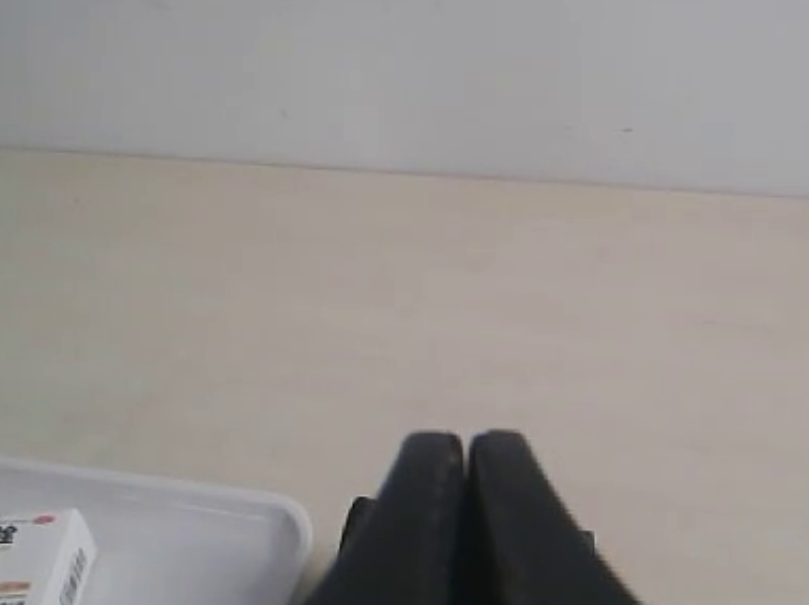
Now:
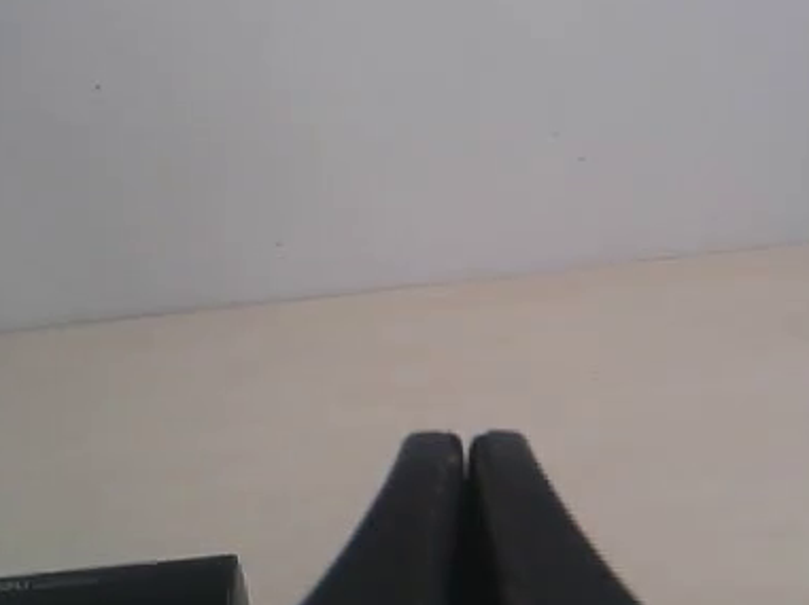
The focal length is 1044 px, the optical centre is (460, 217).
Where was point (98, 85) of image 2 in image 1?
out of view
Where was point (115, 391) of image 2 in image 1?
[458, 262]
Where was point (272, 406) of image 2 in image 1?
[609, 315]
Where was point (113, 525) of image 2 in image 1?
[457, 416]
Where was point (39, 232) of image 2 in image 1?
[400, 86]
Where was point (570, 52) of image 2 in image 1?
out of view
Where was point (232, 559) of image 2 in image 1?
[590, 541]
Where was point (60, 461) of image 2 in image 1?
[409, 331]
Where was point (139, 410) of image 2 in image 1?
[480, 290]
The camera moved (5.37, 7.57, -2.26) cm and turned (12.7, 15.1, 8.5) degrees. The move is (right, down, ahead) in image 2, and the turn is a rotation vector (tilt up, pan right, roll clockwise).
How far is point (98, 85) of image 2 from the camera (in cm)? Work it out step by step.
Same point in image 1: out of view, so can't triangulate
Estimated depth ~ 65.3 cm
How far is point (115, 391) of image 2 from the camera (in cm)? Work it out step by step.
Same point in image 1: (458, 262)
Lens distortion: small
Corrected for the turn = (458, 262) rotated by (-12.7, -15.1, -8.5) degrees = (196, 528)
Disparity in y = 528 - 391 = 137 px
Pixels from centre = 528 - 217 = 311 px
Depth = (focal length * move down - pixels from centre * move ahead) / disparity = (1044 * 7.57 - 311 * (-2.26)) / 137 = (7903.08 - (-702.86)) / 137 = 8605.94 / 137 = 62.8 cm
